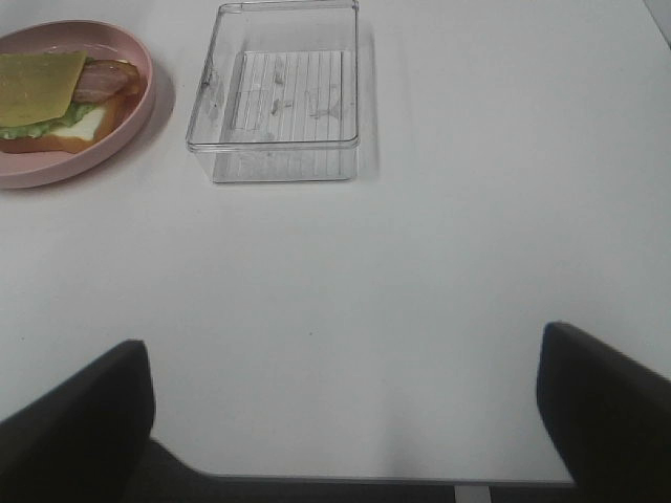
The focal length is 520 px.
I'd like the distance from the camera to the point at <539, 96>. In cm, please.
47.2 centimeters
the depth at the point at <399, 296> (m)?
0.367 meters
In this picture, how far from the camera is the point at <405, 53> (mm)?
517 millimeters
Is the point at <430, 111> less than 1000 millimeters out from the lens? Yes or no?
Yes
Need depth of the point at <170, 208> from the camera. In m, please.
0.423 meters
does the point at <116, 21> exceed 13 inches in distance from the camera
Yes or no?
Yes
